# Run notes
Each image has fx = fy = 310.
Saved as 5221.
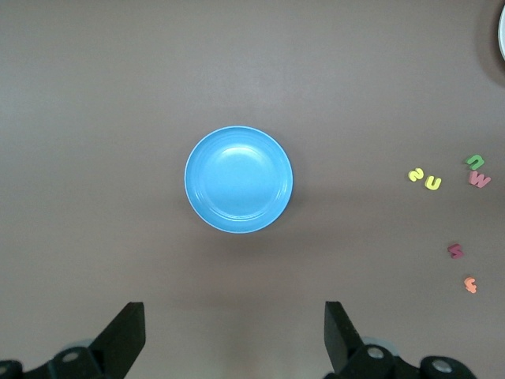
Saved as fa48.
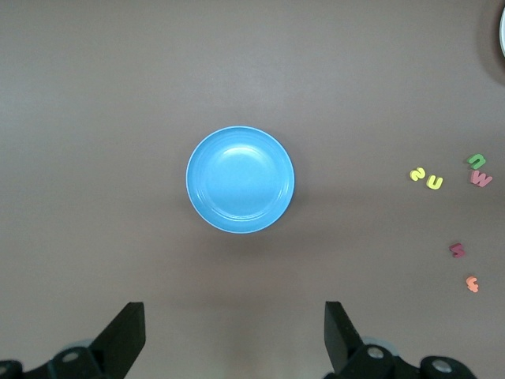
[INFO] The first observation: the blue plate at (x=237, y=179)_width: 20cm
